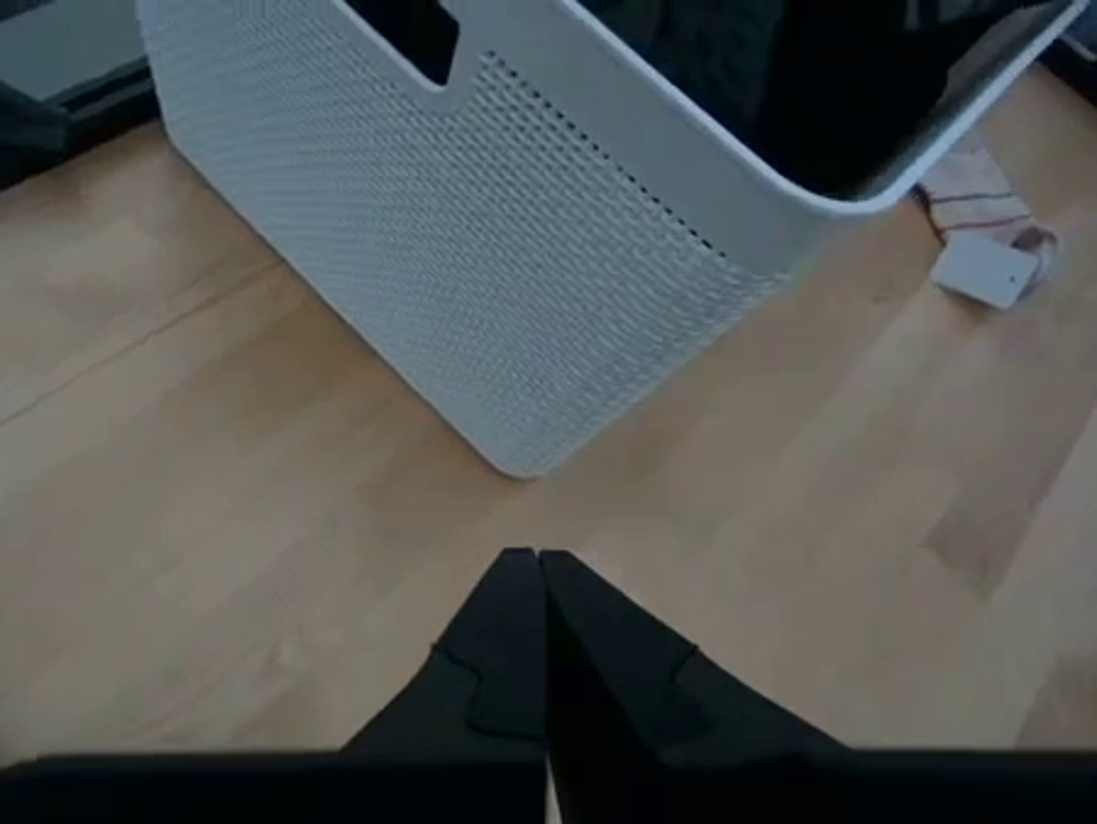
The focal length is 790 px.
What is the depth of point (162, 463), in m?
0.333
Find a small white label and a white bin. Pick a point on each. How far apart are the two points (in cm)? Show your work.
Small white label: pixel (985, 270), depth ≈ 49.1 cm
White bin: pixel (528, 218), depth ≈ 22.9 cm
Gap across the image ≈ 30.9 cm
Depth gap = 49.1 - 22.9 = 26.2 cm
Straight-line distance = √(gap across the image² + depth gap²) = √(30.9² + 26.2²) = 40.5 cm
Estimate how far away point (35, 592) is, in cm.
30.1
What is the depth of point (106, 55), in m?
0.402
